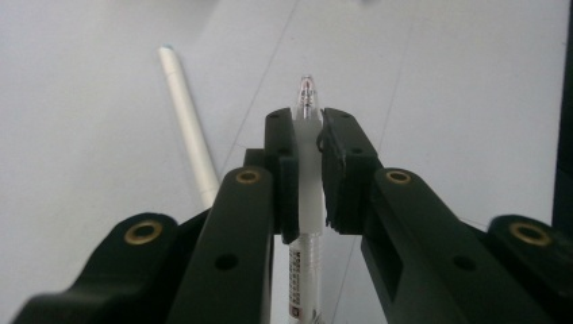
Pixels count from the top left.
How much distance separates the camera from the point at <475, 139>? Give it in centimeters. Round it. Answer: approximately 19 cm
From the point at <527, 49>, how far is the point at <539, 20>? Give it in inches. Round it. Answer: approximately 1 in
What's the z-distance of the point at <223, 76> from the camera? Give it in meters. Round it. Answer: approximately 0.21 m
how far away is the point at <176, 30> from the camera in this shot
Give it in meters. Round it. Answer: approximately 0.23 m
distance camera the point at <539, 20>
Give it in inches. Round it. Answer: approximately 9 in
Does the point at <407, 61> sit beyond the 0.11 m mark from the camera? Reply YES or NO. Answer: YES
